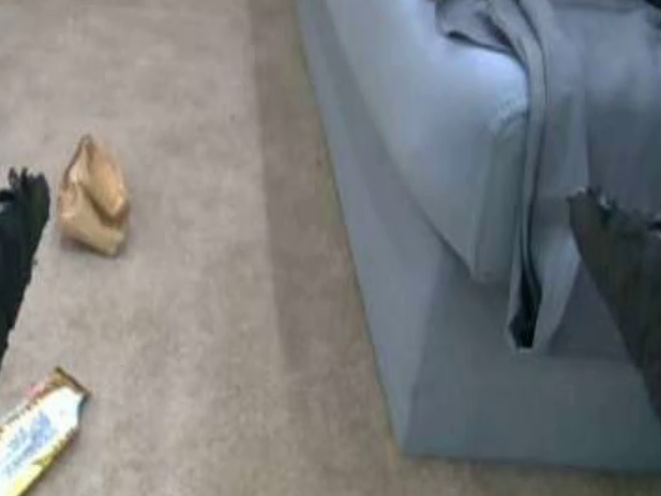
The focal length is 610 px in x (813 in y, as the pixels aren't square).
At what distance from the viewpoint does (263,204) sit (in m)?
0.897

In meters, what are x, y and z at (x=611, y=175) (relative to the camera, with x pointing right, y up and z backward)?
(0.186, 0.037, -0.430)

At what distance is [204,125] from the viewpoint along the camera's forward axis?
105.6 cm

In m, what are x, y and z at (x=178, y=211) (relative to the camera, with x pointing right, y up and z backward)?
(-0.219, 0.039, -0.852)

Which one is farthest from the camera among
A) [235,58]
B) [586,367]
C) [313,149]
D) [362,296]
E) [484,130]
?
[235,58]

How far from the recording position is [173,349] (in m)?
0.661

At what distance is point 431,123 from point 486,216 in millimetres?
72

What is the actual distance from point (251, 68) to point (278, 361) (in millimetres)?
722

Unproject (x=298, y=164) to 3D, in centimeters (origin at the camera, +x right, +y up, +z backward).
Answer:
(-5.6, 10.4, -100.0)

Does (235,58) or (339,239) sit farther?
(235,58)

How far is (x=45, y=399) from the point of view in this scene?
0.561 meters

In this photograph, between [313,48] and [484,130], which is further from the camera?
[313,48]

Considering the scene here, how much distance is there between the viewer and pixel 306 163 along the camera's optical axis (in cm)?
101.1

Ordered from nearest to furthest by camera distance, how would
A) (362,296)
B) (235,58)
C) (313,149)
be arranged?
1. (362,296)
2. (313,149)
3. (235,58)

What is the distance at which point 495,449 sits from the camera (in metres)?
0.613

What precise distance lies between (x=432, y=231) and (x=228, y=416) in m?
0.247

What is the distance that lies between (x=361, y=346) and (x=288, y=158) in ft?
1.211

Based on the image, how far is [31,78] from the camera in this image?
1.099 meters

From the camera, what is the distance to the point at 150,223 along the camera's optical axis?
82.2 centimetres

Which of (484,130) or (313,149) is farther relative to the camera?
(313,149)

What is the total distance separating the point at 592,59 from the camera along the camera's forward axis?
419 mm

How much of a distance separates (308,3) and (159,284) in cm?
67.4

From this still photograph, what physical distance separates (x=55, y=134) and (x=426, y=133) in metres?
0.712
